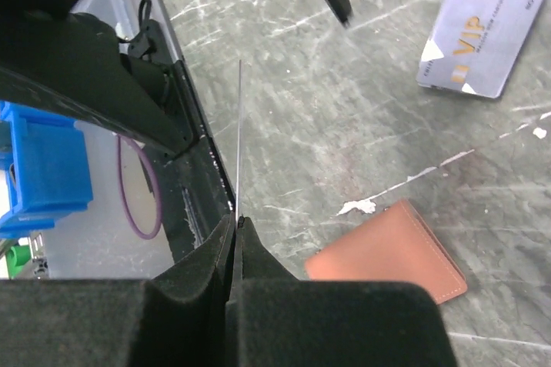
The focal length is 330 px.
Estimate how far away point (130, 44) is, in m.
0.490
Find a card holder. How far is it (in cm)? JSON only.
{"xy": [389, 251], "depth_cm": 25.7}
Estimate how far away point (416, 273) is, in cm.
24.5
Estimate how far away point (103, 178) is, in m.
0.543
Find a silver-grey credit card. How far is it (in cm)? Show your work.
Position in the image: (482, 25)
Edges: (435, 23), (517, 55)
Size in the image = sqrt((517 - 435)^2 + (55 - 23)^2) = 88 px
Physical size: about 5.8 cm
Depth = focal length * physical size / size in the image = 330 * 5.8 / 88 = 21.8 cm
